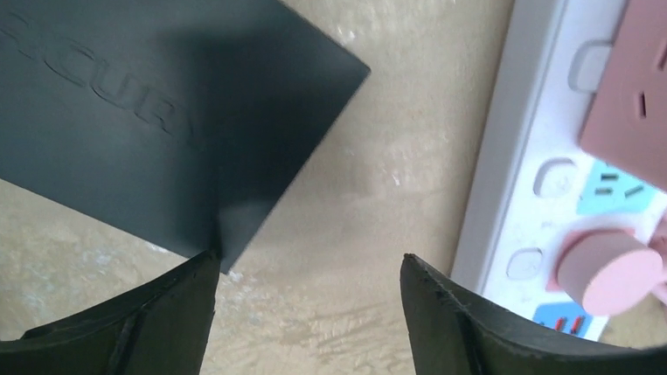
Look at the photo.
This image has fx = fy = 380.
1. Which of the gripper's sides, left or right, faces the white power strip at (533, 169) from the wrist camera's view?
right
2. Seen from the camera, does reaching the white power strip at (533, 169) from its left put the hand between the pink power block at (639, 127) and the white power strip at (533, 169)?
no
